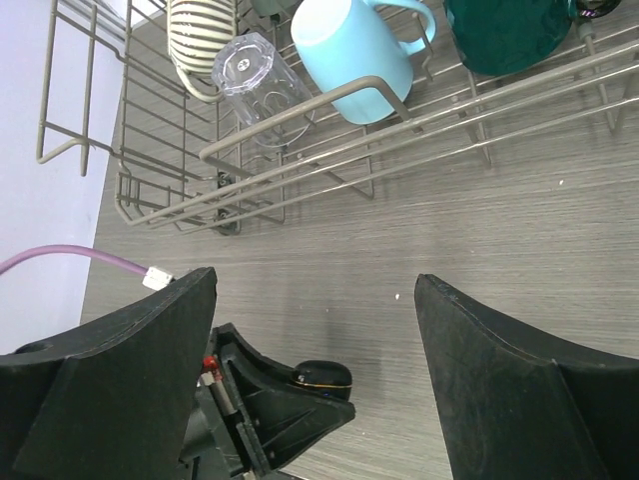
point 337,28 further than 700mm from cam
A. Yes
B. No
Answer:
B
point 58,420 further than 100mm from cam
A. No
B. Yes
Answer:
A
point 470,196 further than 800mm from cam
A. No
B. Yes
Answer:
A
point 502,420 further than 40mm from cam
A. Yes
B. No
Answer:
A
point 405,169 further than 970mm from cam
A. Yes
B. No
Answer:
B
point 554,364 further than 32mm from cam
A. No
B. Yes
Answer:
B
